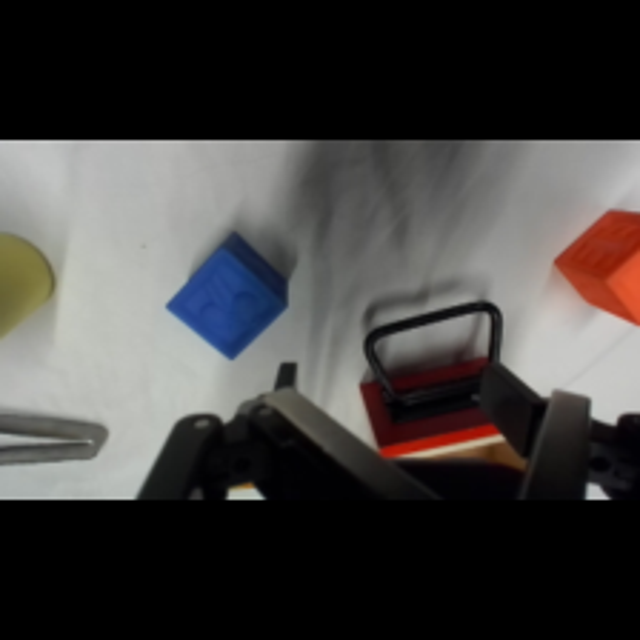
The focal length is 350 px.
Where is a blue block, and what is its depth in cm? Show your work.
Pixel: (230, 298)
Opposite edges: (201, 268), (263, 331)
Size in the image = √((263 − 201)² + (331 − 268)²) = 88 px
Physical size ≈ 5.6 cm
Distance from the camera = focal length × physical size / size in the image = 350 × 5.6 / 88 = 22.3 cm
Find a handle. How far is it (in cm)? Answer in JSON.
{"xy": [432, 344], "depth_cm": 30.2}
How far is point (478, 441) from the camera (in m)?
0.233
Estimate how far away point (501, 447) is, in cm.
31.5
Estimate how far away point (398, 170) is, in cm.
24.9
